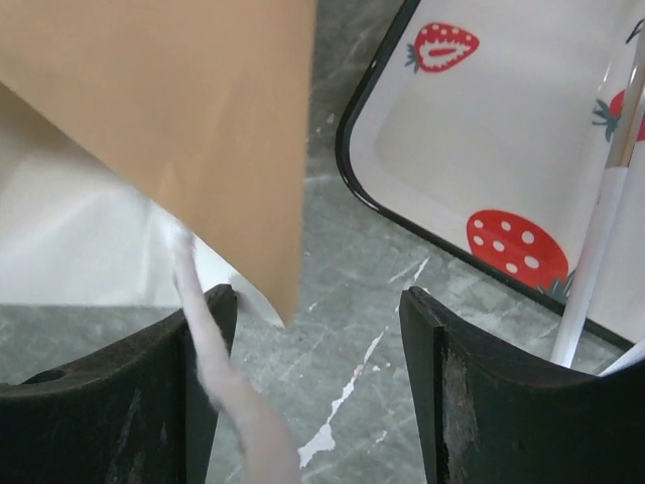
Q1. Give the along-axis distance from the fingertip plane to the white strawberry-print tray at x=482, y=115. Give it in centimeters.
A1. 15.1

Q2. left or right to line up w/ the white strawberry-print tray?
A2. right

